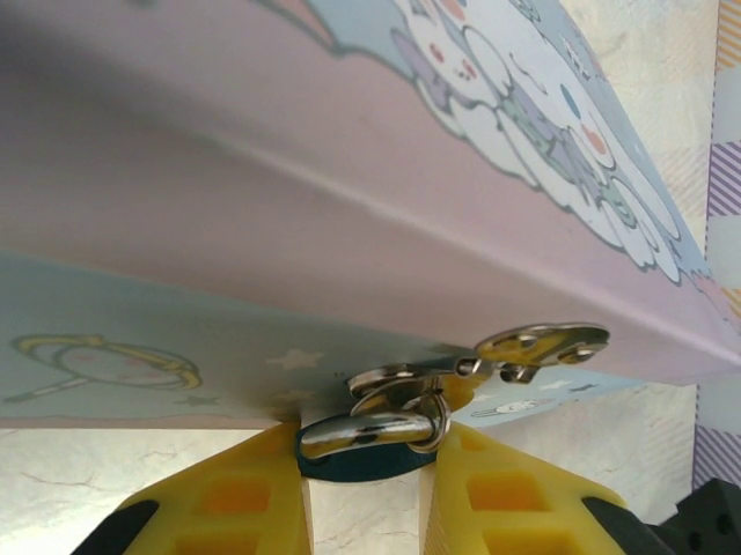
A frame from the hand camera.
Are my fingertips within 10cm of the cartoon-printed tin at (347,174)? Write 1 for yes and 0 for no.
1
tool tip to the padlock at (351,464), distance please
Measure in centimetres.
1.6
